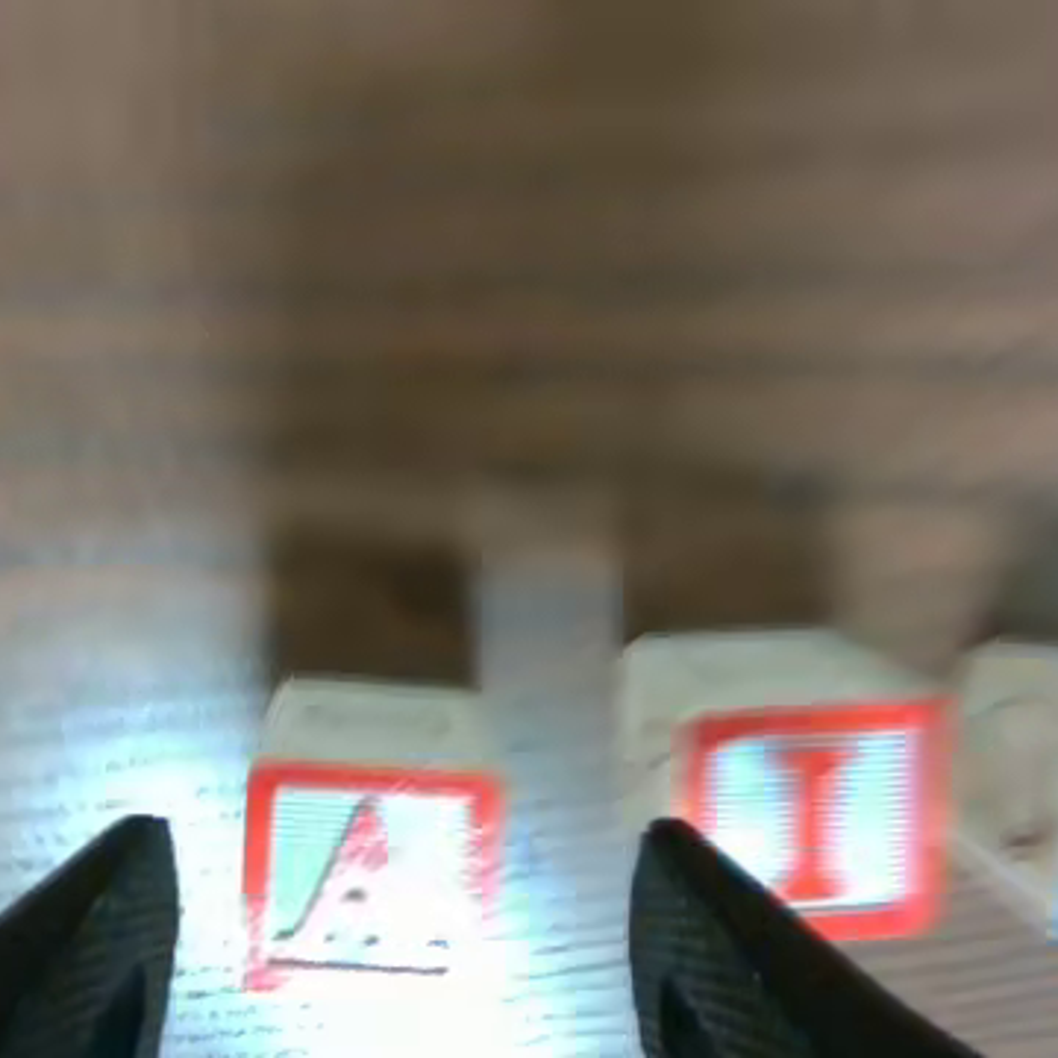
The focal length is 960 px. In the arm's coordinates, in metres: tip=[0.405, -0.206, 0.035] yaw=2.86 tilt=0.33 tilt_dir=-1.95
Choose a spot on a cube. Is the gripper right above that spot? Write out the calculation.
Cube: pixel (365, 871)
Spot straight below the gripper: (382, 804)
Gap right in the picture ≈ -0.003 m
Gap up in the picture ≈ -0.008 m
Picture right, in the arm's axes = (cos(yaw), sin(yaw)) = (cos(2.86), sin(2.86)) = (-0.961, 0.278)
Picture up, in the arm's axes = (-sin(yaw), cos(yaw)) = (-0.278, -0.961)
Move = gap right * picture right + gap up * picture up = -0.003 * (-0.961, 0.278) + (-0.008) * (-0.278, -0.961) = (0.005, 0.007) m
Goal = tip + move = (0.405, -0.206) + (0.005, 0.007) = (0.410, -0.199) m
Distance to move = sqrt(0.005^2 + 0.007^2) = 0.009 m
Lined up (within 0.02 m)? 0.009 < 0.02, so yes
